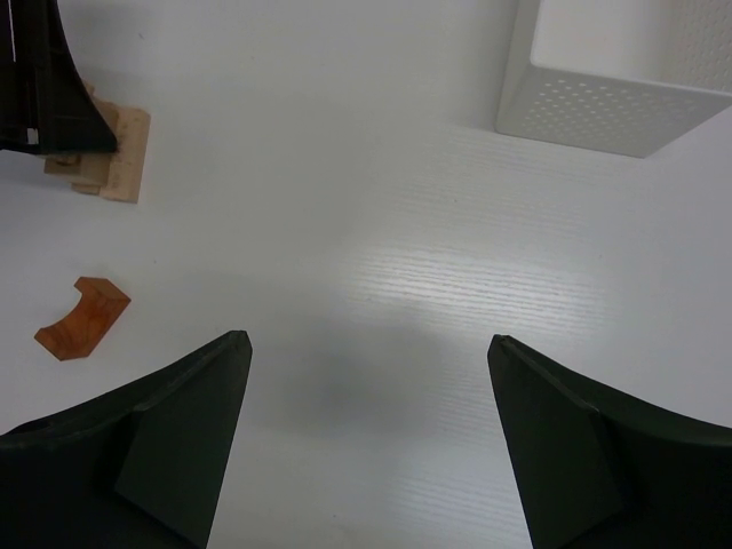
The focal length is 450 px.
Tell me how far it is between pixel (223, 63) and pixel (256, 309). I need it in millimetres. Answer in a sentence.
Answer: I get 205 mm.
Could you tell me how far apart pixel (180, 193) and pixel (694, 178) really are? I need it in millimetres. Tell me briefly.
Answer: ~403 mm
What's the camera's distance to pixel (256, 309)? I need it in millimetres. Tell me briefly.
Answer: Depth: 356 mm.
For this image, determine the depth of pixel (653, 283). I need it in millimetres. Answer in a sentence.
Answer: The depth is 337 mm.
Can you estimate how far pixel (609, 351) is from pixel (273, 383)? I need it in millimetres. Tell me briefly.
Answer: Looks like 257 mm.
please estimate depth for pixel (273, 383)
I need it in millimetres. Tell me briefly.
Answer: Estimated at 352 mm.
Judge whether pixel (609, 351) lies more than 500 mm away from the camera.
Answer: No
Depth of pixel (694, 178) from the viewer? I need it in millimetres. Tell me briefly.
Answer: Looks like 339 mm.
